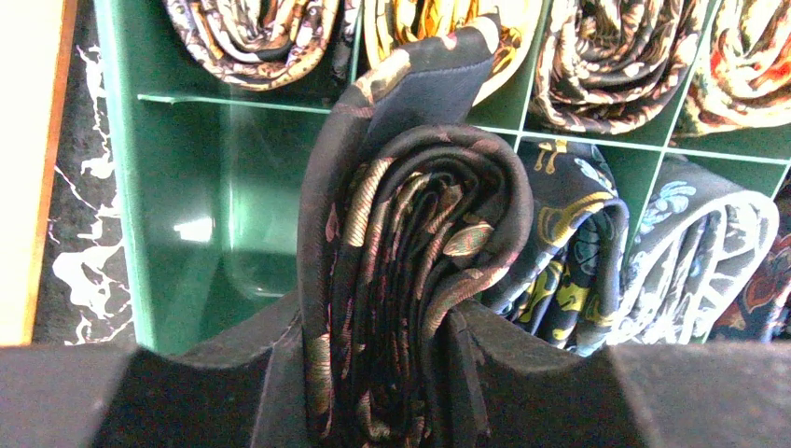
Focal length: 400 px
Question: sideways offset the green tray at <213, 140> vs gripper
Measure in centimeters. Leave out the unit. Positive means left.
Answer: 7.4

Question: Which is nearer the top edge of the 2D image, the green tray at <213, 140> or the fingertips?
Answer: the green tray at <213, 140>

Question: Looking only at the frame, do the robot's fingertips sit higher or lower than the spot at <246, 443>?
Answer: higher

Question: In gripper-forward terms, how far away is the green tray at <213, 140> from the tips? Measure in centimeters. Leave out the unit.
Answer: 6.0

